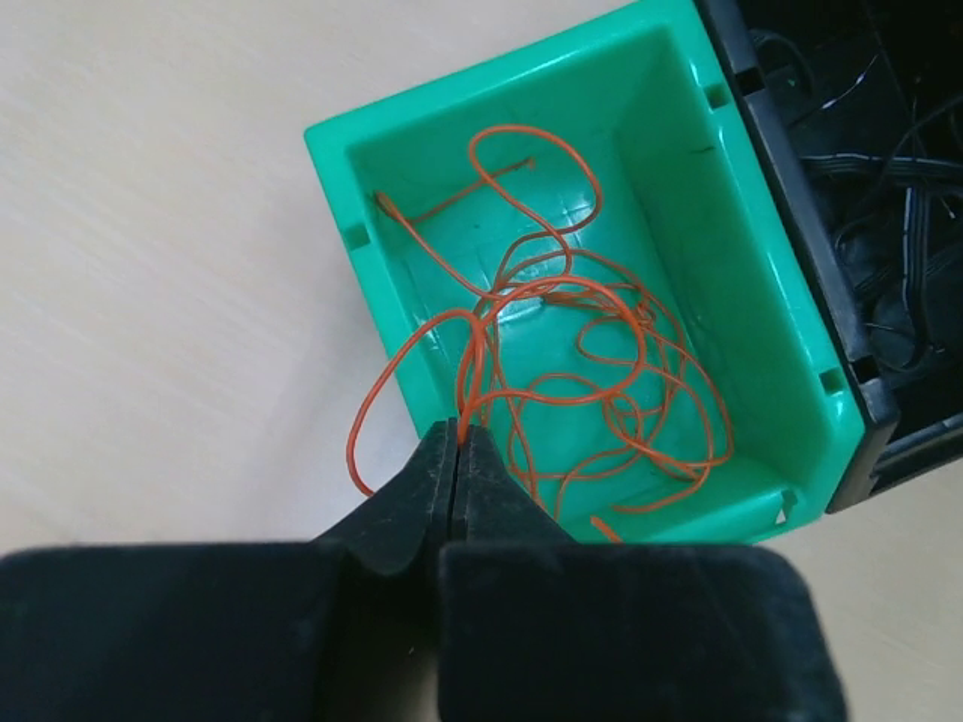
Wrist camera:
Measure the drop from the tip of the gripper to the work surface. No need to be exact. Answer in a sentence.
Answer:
The tool tip's height over the work surface is 10 centimetres.
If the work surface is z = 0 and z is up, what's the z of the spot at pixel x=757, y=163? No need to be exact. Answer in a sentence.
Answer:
Relative to the work surface, the height of the spot at pixel x=757, y=163 is 8 centimetres.
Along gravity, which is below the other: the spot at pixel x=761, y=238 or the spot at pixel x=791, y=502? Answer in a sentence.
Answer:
Of the spot at pixel x=761, y=238 and the spot at pixel x=791, y=502, the spot at pixel x=791, y=502 is lower.
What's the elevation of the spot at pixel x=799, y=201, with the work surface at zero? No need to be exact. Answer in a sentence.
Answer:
The spot at pixel x=799, y=201 is 8 centimetres above the work surface.
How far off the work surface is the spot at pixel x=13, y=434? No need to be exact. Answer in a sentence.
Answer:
Relative to the work surface, the height of the spot at pixel x=13, y=434 is 0 centimetres.
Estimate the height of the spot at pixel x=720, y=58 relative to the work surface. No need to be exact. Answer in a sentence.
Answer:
Measured up from the work surface, the spot at pixel x=720, y=58 is at 8 centimetres.
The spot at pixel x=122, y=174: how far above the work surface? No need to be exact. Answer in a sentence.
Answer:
The spot at pixel x=122, y=174 is 0 centimetres above the work surface.
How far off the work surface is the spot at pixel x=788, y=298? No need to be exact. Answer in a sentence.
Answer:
Measured up from the work surface, the spot at pixel x=788, y=298 is at 8 centimetres.
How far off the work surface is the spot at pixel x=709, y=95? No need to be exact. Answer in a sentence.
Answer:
The spot at pixel x=709, y=95 is 8 centimetres above the work surface.
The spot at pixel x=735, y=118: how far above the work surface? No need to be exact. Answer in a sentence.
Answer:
The spot at pixel x=735, y=118 is 8 centimetres above the work surface.
